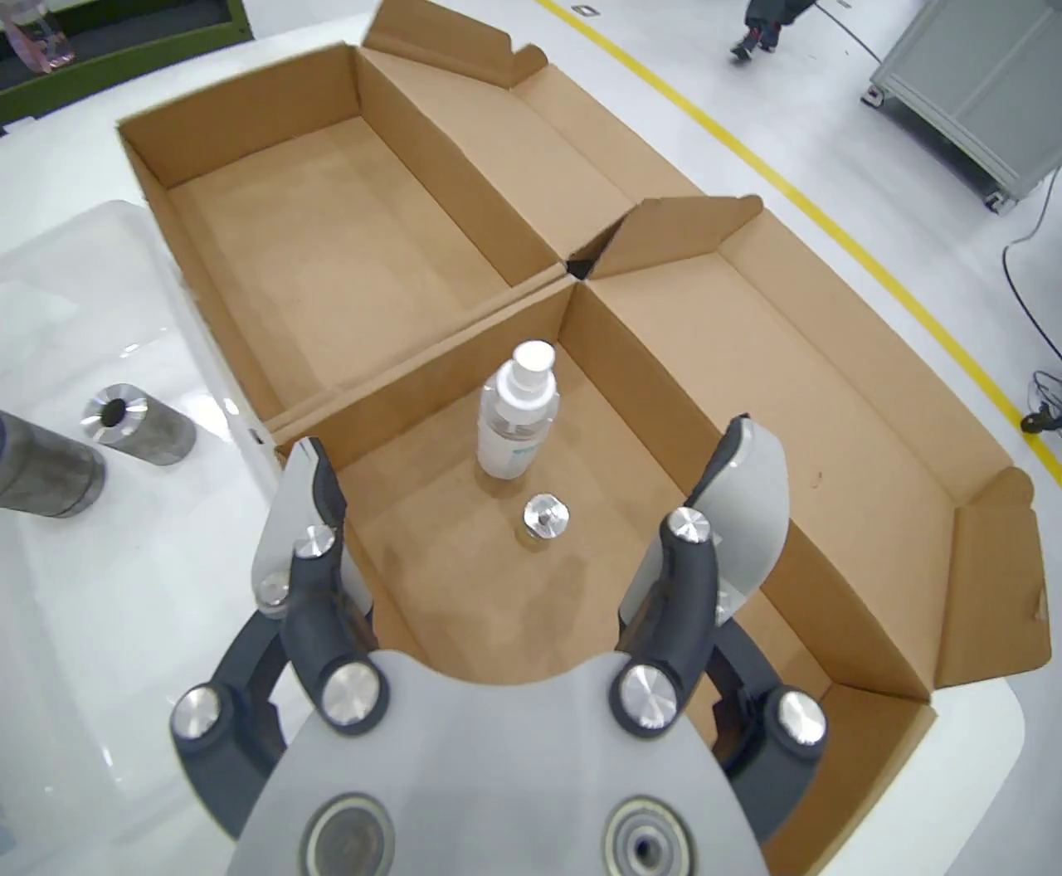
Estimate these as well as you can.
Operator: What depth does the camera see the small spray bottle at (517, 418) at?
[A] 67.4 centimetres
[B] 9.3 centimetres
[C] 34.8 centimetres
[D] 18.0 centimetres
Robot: D
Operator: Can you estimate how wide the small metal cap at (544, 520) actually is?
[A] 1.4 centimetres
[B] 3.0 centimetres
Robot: B
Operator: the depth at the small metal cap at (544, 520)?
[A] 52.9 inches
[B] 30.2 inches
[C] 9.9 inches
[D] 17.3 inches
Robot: C
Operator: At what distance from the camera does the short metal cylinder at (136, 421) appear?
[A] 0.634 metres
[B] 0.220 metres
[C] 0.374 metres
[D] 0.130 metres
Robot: B
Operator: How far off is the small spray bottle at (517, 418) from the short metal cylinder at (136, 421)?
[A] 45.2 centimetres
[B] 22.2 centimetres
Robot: B
